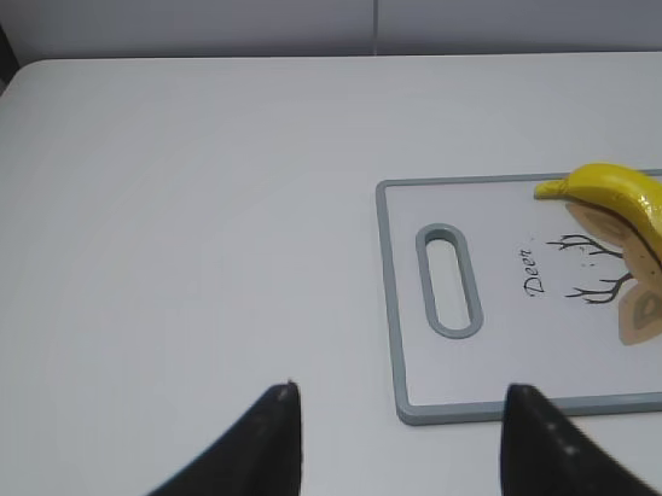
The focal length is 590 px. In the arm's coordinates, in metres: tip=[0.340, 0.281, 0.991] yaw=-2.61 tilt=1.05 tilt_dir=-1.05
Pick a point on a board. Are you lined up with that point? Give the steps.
Board: pixel (538, 264)
Where the gripper would land if it went straight down: below the image
Gap right in the image ~ 0.116 m
Gap up in the image ~ 0.251 m
Image right, in the arm's axes = (cos(yaw), sin(yaw)) = (cos(-2.61), sin(-2.61)) = (-0.862, -0.507)
Image up, in the arm's axes = (-sin(yaw), cos(yaw)) = (0.507, -0.862)
Move = gap right * image right + gap up * image up = 0.116 * (-0.862, -0.507) + 0.251 * (0.507, -0.862) = (0.027, -0.275) m
Goal = tip + move = (0.340, 0.281) + (0.027, -0.275) = (0.367, 0.006) m
Distance to move = sqrt(0.027**2 + (-0.275)**2) = 0.276 m
Lined up (within 0.02 m)? 0.276 >= 0.02, so no
